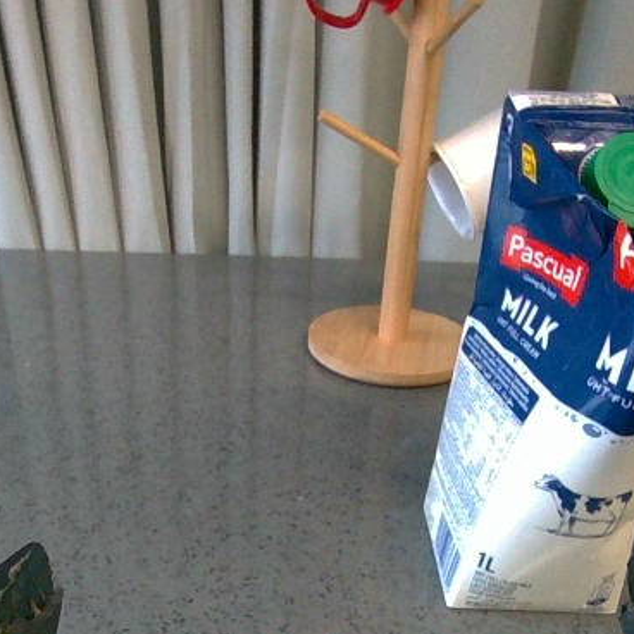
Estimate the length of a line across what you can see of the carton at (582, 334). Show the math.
Physical size: about 20.0 cm
Edge pixels: (527, 609), (630, 97)
Size in the image = sqrt((630 - 527)^2 + (609 - 97)^2) = 522 px
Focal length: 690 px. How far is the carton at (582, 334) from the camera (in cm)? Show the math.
Depth = focal length * physical size / size in the image = 690 * 20.0 / 522 = 26.4 cm
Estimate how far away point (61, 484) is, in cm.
37.2
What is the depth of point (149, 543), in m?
0.33
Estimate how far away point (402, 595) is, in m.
0.31
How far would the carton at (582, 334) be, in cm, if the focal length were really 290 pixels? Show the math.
Depth = focal length * physical size / size in the image = 290 * 20.0 / 522 = 11.1 cm
